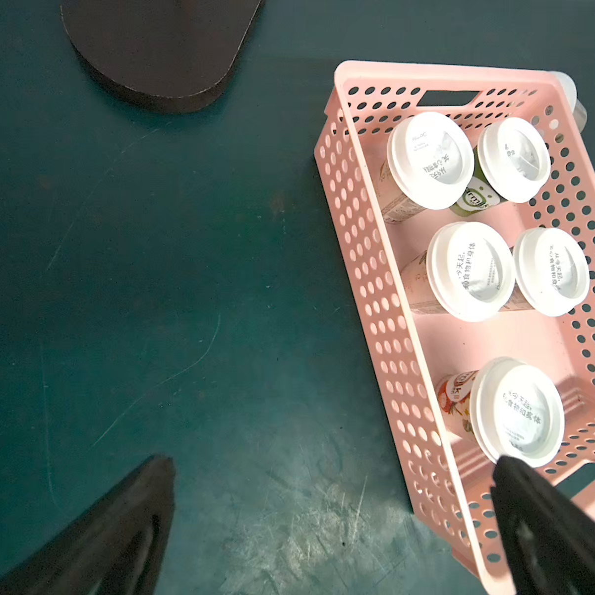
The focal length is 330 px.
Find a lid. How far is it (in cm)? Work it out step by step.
Position in the image: (513, 151)
Edge pixels: (499, 123), (530, 198)
Size in the image = √((530 − 499)² + (198 − 123)²) = 81 px
True size ≈ 6.6 cm
Depth = focal length × true size ÷ size in the image = 330 × 6.6 ÷ 81 = 26.9 cm
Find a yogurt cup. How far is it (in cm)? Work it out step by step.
Position in the image: (500, 403)
Edge pixels: (457, 435), (559, 396)
Size in the image = √((559 − 457)² + (435 − 396)²) = 109 px
True size ≈ 7.7 cm
Depth = focal length × true size ÷ size in the image = 330 × 7.7 ÷ 109 = 23.3 cm
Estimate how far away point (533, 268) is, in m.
0.269
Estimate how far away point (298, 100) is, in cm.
31.1
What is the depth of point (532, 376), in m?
0.241
